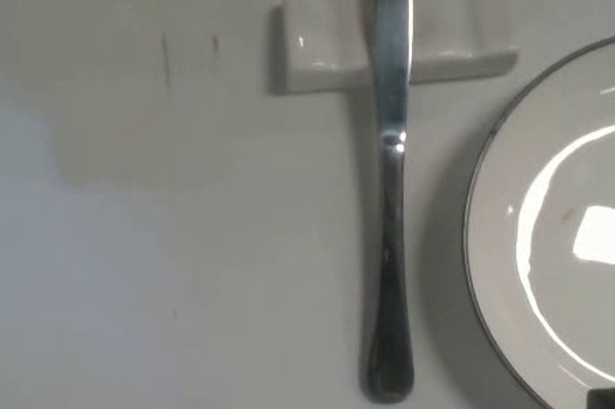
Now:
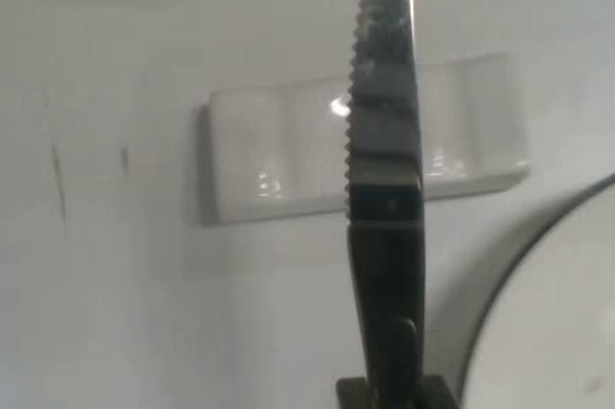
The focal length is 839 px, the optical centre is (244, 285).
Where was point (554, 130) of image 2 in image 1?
[539, 31]
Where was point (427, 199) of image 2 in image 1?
[443, 80]
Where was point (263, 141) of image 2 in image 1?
[323, 26]
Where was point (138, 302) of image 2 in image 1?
[223, 151]
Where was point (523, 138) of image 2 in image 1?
[516, 27]
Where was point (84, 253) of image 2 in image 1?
[183, 114]
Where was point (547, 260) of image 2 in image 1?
[531, 112]
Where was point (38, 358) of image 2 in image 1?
[146, 190]
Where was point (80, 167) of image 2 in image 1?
[181, 50]
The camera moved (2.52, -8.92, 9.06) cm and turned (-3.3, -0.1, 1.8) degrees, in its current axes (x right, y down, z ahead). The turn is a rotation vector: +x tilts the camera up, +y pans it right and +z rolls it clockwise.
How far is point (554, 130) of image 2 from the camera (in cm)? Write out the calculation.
Match in image 1: (539, 31)
Lens distortion: small
Without the rotation = (539, 31) rotated by (3.3, 0.1, -1.8) degrees = (537, -32)
Parallax in y = -32 - 130 = -162 px
Pixels from centre = -32 - 285 = -317 px
Depth = (focal length × move down - pixels from centre × move ahead) / parallax = (839 × (-8.92) - (-317) × 9.06) / (-162) = (-7483.88 - (-2872.02)) / (-162) = -4611.86 / (-162) = 28.5 cm
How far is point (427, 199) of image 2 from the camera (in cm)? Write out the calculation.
Match in image 1: (443, 80)
Lens distortion: small
Without the rotation = (443, 80) rotated by (3.3, 0.1, -1.8) degrees = (440, 22)
Parallax in y = 22 - 199 = -177 px
Pixels from centre = 22 - 285 = -263 px
Depth = (focal length × move down - pixels from centre × move ahead) / parallax = (839 × (-8.92) - (-263) × 9.06) / (-177) = (-7483.88 - (-2382.78)) / (-177) = -5101.1 / (-177) = 28.8 cm
